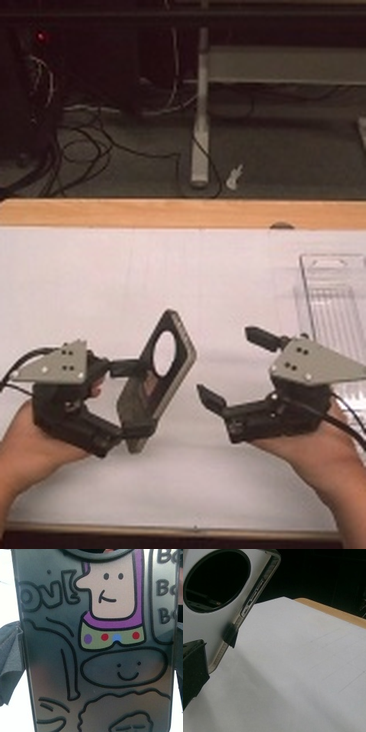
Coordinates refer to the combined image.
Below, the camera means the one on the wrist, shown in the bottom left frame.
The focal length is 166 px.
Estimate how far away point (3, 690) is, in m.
0.071
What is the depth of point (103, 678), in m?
0.078
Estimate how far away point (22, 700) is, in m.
0.169
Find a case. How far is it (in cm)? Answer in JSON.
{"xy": [97, 643], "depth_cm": 7.6}
